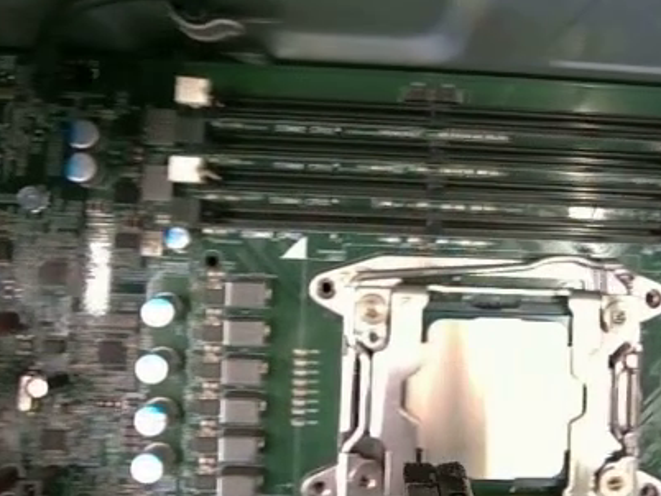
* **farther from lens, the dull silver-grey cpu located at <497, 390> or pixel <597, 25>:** dull silver-grey cpu located at <497, 390>
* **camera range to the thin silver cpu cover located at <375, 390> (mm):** 178
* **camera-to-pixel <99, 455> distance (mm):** 185
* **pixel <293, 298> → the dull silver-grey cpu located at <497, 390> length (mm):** 61
